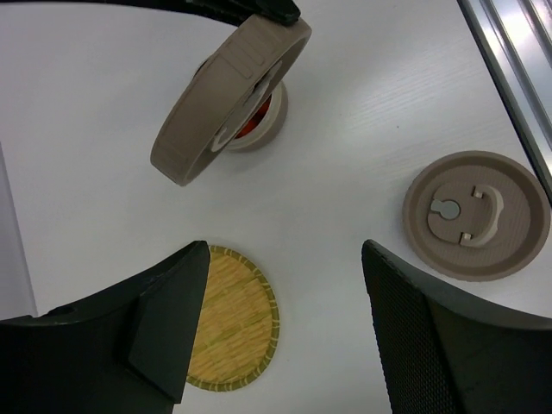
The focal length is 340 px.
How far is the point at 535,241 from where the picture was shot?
27.6cm

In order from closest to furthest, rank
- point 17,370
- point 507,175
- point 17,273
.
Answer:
point 17,370 → point 507,175 → point 17,273

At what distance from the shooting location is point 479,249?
29.2 centimetres

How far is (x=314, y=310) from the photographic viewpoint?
0.394 meters

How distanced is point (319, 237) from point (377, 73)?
19.9 cm

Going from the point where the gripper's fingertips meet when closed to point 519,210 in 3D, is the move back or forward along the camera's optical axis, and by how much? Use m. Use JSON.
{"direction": "forward", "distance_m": 0.135}

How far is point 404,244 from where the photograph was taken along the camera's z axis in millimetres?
367

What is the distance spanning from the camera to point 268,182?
1.369 feet

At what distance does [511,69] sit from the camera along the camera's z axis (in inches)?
13.44

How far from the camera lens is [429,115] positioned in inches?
14.35

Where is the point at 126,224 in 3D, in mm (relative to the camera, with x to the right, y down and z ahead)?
(-221, 25, 481)

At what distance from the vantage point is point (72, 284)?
50.9 centimetres

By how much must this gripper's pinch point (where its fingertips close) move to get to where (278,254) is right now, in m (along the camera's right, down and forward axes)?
(-0.004, 0.037, 0.261)

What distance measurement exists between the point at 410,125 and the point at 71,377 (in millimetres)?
379

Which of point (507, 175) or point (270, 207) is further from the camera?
point (270, 207)

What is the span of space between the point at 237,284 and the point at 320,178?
16.4 cm

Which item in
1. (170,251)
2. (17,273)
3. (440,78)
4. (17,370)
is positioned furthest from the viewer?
(17,273)

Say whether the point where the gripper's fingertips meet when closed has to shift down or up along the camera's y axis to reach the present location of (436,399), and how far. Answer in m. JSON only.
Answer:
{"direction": "down", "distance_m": 0.025}

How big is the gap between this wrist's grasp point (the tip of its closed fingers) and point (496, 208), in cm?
22.4

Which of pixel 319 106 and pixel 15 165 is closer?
pixel 319 106

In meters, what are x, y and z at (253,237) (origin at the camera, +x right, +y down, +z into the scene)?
(-0.034, 0.037, 0.421)

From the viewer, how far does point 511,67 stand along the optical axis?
0.341 m

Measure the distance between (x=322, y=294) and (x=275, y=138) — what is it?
0.196 meters

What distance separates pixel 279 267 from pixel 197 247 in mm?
280

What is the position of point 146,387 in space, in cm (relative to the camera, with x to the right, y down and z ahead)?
(-3.5, 4.7, 8.7)

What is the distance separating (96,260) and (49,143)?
0.207 m

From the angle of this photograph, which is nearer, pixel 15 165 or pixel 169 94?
pixel 169 94
